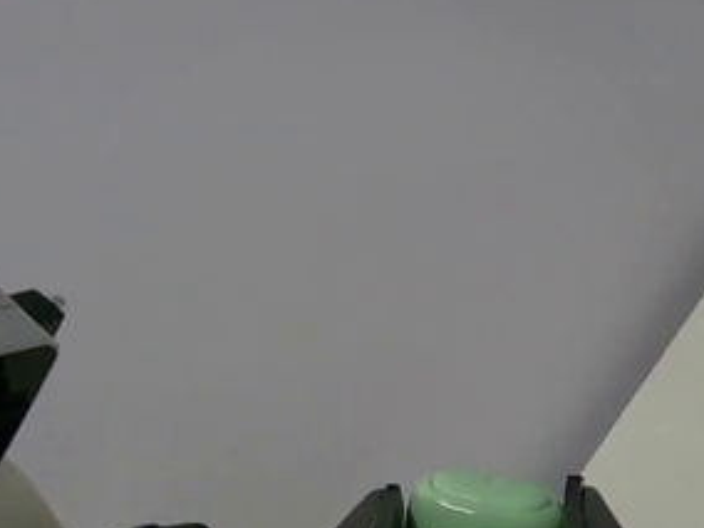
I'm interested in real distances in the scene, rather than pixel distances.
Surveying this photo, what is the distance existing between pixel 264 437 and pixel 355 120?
7.29 inches

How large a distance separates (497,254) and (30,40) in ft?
0.860

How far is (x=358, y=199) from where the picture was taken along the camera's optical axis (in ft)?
1.827

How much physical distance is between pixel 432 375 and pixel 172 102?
20.5 cm

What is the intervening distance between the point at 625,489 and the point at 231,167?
27.3cm

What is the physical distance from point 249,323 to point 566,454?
21.3 centimetres

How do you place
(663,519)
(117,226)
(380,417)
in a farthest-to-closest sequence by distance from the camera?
(380,417)
(117,226)
(663,519)

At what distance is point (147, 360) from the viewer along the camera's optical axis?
55.3cm

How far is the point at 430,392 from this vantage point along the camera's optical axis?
581mm

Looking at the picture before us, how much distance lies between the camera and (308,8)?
0.537 meters

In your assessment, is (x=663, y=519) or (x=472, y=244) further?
(x=472, y=244)

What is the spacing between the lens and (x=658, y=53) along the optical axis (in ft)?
1.872

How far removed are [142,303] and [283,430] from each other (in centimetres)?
10.5

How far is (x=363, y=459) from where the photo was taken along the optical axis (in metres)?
0.582

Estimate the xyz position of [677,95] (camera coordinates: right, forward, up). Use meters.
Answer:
(0.193, 0.576, 0.101)

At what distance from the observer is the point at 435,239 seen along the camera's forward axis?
1.862 ft

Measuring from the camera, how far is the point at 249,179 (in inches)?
21.49

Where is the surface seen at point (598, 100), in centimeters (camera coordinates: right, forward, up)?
(14.3, 57.0, 9.5)

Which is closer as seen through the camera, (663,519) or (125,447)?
(663,519)

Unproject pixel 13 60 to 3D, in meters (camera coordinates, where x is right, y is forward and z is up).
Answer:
(-0.160, 0.519, 0.096)

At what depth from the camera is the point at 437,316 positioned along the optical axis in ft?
1.885

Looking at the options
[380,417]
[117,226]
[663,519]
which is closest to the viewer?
[663,519]
